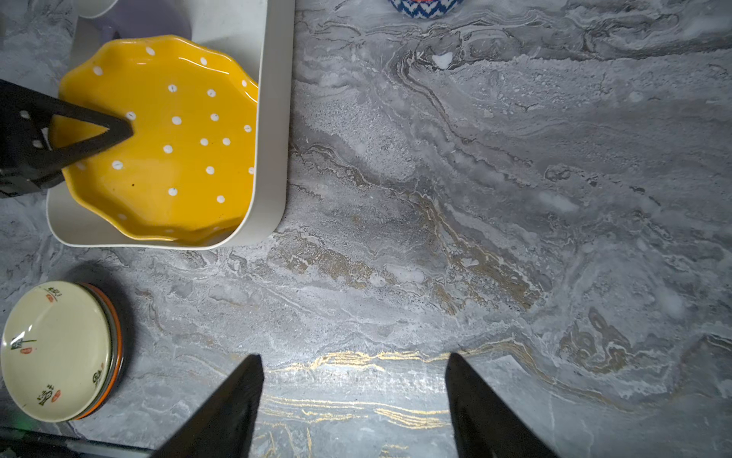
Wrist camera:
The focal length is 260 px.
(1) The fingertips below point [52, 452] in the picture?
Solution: no
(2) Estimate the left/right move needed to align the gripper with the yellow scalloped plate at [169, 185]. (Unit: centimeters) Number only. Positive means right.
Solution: -18.3
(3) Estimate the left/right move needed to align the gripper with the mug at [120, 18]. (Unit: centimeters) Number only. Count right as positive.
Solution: -24.6
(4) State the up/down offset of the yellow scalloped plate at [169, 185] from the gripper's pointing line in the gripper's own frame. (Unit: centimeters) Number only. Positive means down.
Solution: -0.2
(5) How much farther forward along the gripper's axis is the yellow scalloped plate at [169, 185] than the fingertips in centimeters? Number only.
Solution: 18.9
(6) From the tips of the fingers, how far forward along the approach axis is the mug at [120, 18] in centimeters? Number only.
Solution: 28.0
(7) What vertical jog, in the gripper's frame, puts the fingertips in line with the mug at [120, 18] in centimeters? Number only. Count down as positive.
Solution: -14.8
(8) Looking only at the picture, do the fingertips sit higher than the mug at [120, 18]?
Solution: no
